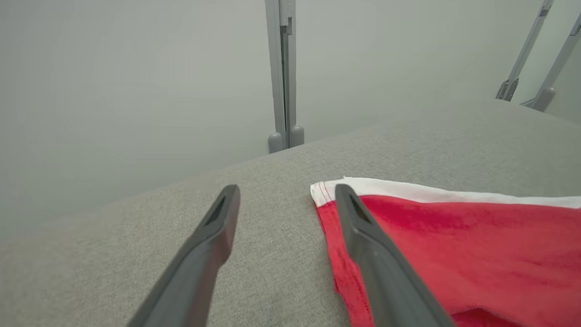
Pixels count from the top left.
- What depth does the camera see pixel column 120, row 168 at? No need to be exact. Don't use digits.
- fifty-four centimetres
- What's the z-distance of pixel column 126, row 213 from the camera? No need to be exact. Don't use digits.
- twenty-eight centimetres
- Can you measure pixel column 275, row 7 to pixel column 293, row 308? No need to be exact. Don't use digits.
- fifty-five centimetres
